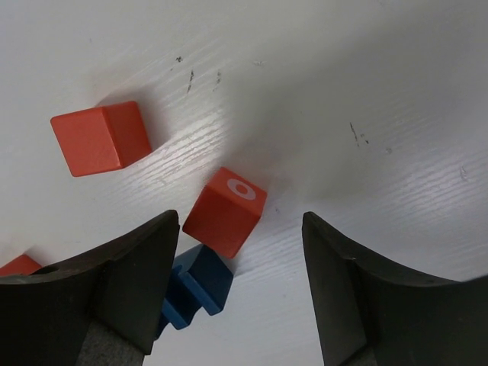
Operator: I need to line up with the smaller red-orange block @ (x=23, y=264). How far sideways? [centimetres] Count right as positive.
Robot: -15.0
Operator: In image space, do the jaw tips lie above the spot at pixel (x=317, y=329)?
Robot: yes
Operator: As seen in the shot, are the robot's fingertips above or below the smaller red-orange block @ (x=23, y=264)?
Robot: above
